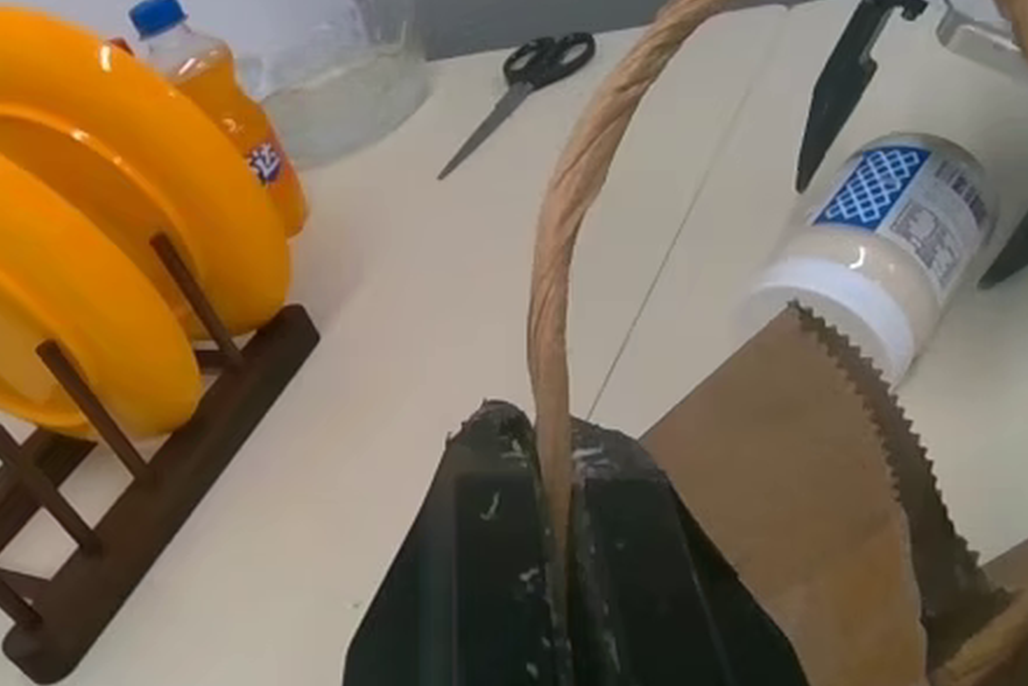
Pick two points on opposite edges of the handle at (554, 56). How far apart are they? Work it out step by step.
Actual size: about 7.3 cm
Endpoints: (506, 78), (593, 39)
Size in the image = sqrt((593 - 506)^2 + (78 - 39)^2) = 95 px
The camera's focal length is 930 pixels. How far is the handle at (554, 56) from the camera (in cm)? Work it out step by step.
Depth = focal length * actual size / size in the image = 930 * 7.3 / 95 = 71.5 cm
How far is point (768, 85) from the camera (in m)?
0.532
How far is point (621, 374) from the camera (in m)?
0.371
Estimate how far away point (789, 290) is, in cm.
31.9
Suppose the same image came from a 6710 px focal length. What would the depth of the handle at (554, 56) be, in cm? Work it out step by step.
Depth = focal length * actual size / size in the image = 6710 * 7.3 / 95 = 515.6 cm
